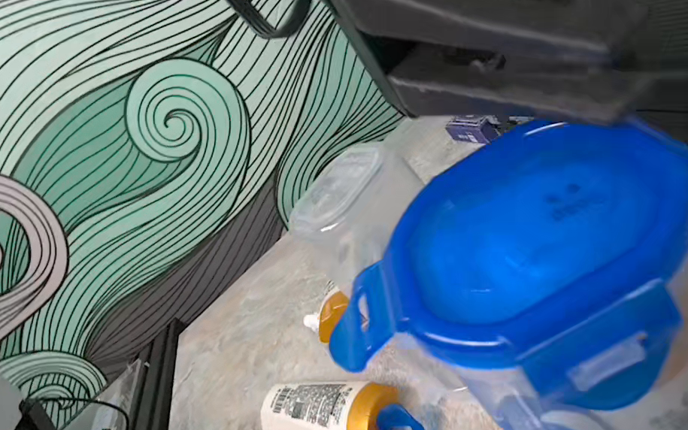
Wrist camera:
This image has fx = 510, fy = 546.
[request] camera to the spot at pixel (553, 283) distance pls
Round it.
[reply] 12 cm
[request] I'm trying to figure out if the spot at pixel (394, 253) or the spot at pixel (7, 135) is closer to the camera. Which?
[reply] the spot at pixel (394, 253)
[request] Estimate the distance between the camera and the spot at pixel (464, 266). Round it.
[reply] 13 cm
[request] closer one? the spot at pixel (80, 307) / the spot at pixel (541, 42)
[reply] the spot at pixel (541, 42)
